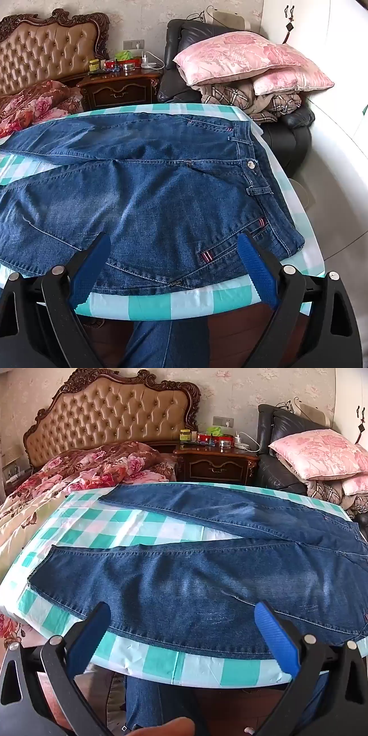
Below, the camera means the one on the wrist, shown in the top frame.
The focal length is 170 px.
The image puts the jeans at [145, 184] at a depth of 0.297m.
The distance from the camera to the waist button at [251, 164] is 0.334m.
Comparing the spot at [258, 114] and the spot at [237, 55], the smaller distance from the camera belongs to the spot at [237, 55].
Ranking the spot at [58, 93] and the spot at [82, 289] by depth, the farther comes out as the spot at [58, 93].
